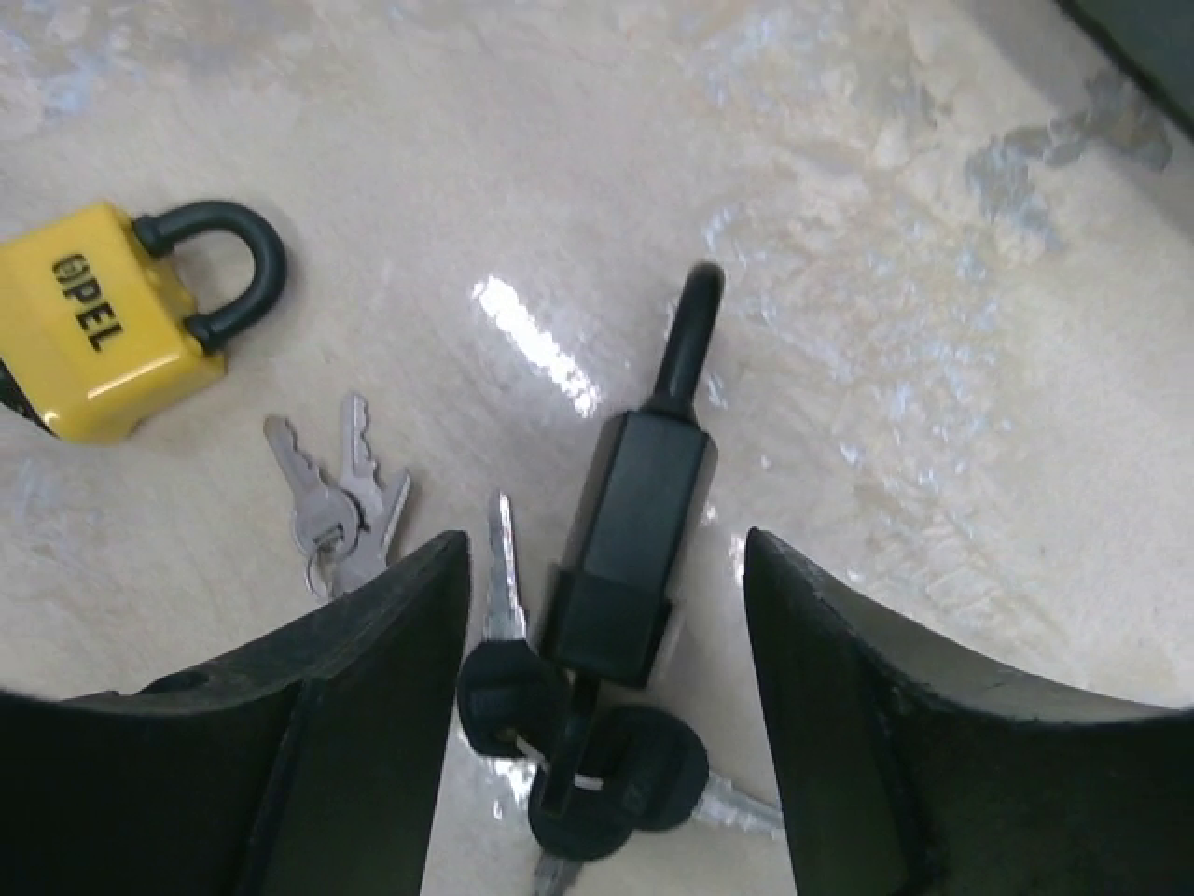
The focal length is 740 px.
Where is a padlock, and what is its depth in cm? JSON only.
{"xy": [105, 340], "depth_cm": 16.1}
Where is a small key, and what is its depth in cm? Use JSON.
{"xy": [325, 512], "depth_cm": 18.0}
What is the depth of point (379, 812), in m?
0.09
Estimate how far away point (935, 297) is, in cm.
18.8
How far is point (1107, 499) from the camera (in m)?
0.18
